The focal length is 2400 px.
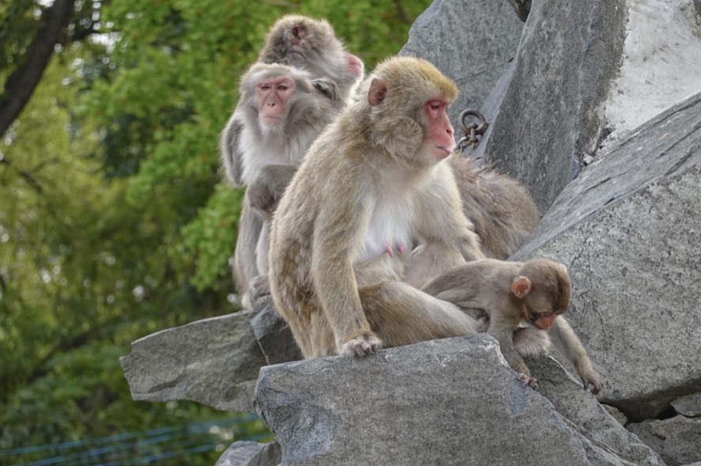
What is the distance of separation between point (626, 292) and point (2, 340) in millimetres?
19485

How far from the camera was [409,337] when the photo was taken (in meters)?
7.50

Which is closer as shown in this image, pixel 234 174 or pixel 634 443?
pixel 634 443

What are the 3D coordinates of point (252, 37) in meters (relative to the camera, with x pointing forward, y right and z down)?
(18.87, -0.77, -1.54)

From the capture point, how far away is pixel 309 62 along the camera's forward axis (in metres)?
13.4

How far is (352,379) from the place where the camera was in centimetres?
706

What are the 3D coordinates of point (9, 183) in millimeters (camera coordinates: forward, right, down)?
(28468, -4042, -583)

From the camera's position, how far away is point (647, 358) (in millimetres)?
8008

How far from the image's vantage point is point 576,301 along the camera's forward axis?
27.1 ft

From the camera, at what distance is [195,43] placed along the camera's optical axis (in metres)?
21.2

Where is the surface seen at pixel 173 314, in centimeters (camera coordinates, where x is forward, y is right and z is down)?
(2735, -201, 93)

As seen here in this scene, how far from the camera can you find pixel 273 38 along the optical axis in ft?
44.1

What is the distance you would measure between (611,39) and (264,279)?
2.80m

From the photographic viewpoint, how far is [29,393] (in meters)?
25.0

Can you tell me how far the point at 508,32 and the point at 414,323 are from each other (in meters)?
6.15

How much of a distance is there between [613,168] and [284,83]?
3227 millimetres

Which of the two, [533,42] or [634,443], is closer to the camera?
[634,443]

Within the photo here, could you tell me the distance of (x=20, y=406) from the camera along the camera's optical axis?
24.7 meters

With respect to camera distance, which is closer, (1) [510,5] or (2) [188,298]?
(1) [510,5]

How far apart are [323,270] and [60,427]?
57.4ft

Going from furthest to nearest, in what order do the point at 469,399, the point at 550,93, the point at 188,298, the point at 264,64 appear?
the point at 188,298 → the point at 264,64 → the point at 550,93 → the point at 469,399

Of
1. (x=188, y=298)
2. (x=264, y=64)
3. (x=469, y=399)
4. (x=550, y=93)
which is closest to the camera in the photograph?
(x=469, y=399)

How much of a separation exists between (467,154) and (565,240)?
4025mm
